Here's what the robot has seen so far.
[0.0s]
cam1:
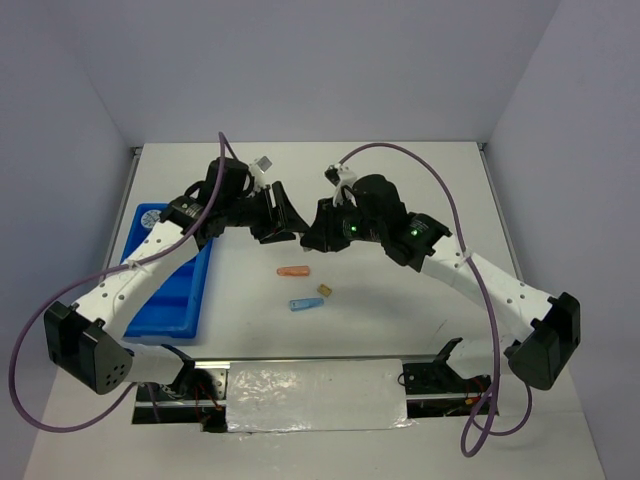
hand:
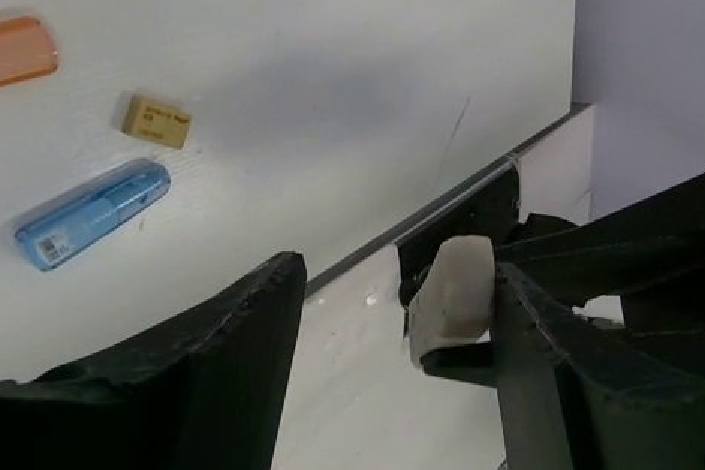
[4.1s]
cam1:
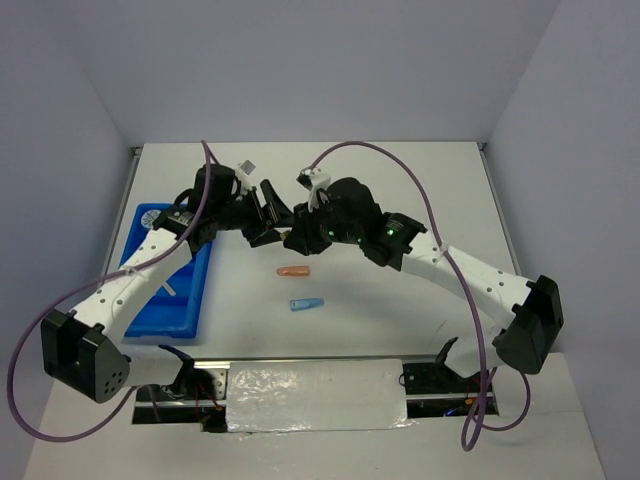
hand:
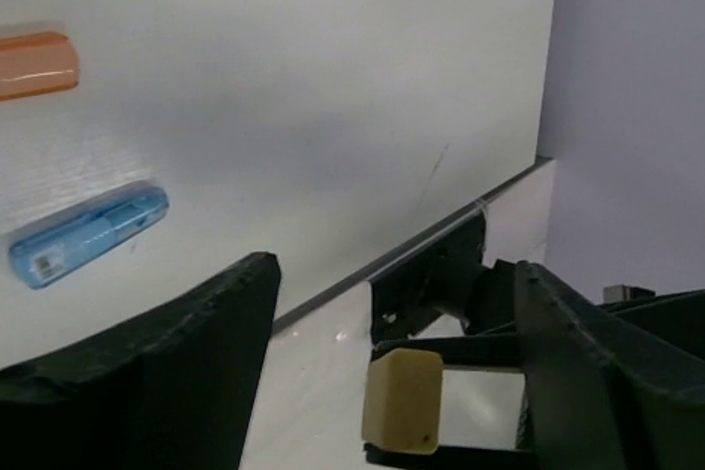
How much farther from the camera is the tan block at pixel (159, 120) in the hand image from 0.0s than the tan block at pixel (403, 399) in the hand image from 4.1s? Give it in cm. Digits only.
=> 19.6
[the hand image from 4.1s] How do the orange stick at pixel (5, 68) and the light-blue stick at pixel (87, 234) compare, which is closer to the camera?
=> orange stick
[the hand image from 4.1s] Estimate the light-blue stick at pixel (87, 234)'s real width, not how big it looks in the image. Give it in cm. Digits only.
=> 3.0
